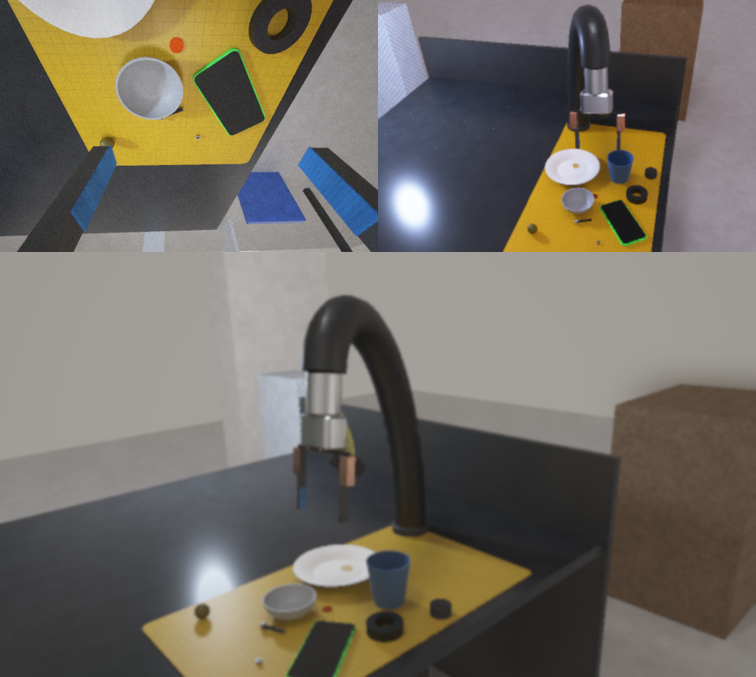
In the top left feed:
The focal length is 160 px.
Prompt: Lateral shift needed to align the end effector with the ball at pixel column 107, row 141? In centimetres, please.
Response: left by 15.7

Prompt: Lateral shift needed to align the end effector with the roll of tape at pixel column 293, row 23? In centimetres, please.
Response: right by 12.0

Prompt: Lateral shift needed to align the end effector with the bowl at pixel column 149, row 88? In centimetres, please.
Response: left by 6.6

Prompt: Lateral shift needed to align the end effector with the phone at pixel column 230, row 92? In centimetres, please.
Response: right by 6.5

